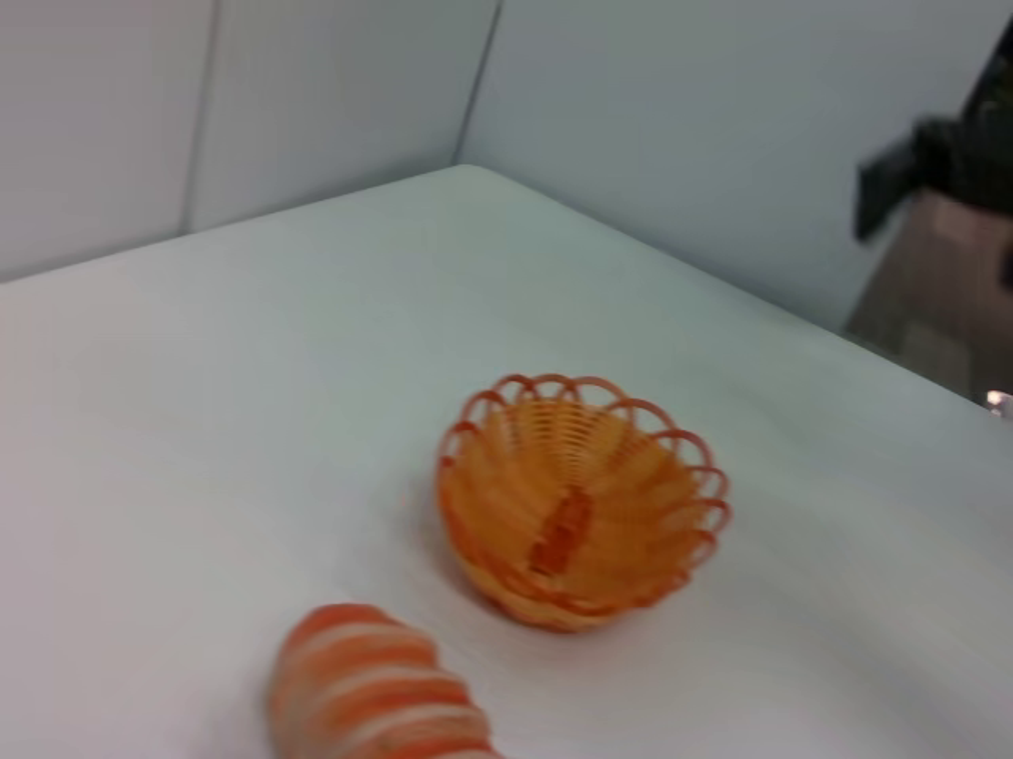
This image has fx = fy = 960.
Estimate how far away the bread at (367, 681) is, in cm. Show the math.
Actual size ≈ 6.0 cm
Opposite edges: (269, 681), (461, 681)
Apparent size = 461 − 269 = 192 px
Depth = focal length × actual size ÷ apparent size = 960 × 6.0 ÷ 192 = 30.0 cm
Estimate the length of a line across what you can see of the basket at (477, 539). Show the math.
Actual size ≈ 12.7 cm
Opposite edges: (458, 419), (683, 585)
Apparent size = √((683 − 458)² + (585 − 419)²) = 280 px
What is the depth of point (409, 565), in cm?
40.9
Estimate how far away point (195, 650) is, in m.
0.337
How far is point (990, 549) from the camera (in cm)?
59.0
